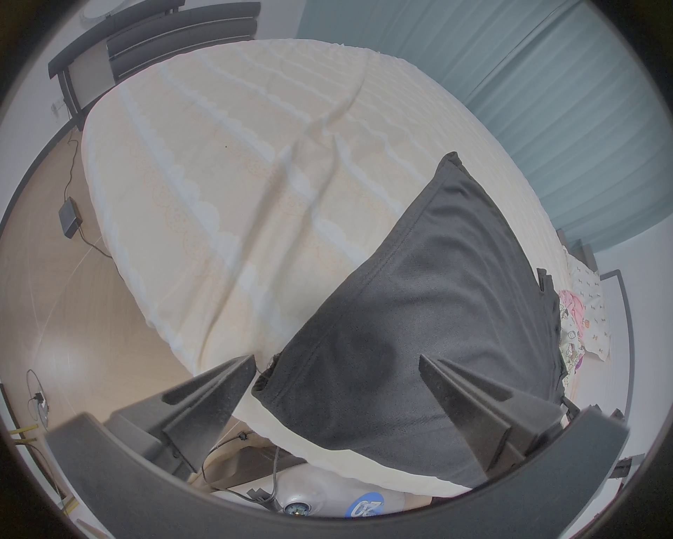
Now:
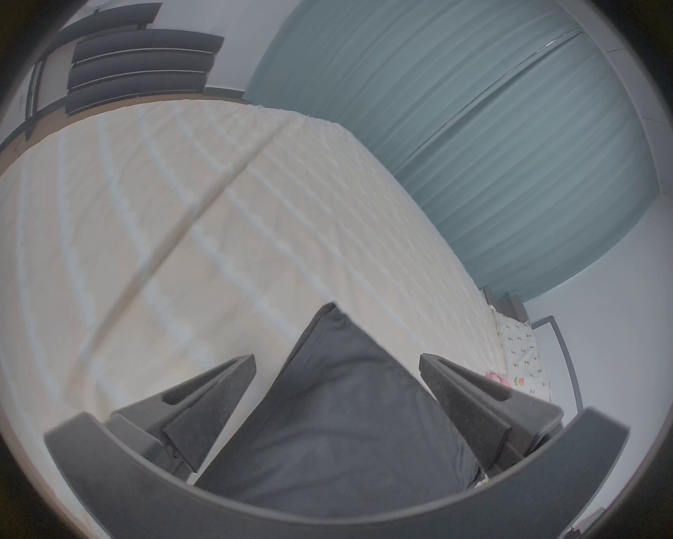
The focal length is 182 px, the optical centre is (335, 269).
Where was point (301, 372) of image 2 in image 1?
[447, 181]
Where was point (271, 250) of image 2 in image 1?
[406, 120]
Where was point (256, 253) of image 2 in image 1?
[399, 119]
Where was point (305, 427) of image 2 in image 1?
[457, 212]
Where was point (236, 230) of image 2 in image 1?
[382, 106]
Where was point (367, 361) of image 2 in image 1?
[480, 199]
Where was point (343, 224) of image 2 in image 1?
[440, 122]
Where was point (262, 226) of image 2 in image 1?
[394, 108]
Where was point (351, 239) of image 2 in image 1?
[448, 132]
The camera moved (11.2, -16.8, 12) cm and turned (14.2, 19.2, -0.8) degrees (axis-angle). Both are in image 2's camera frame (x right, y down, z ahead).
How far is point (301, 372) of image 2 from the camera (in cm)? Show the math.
In image 1: (447, 181)
Lens distortion: too large to triangulate
Estimated depth ≈ 17.0 cm
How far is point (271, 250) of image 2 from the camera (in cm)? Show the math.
In image 1: (406, 120)
Lens distortion: too large to triangulate
Estimated depth ≈ 22.6 cm
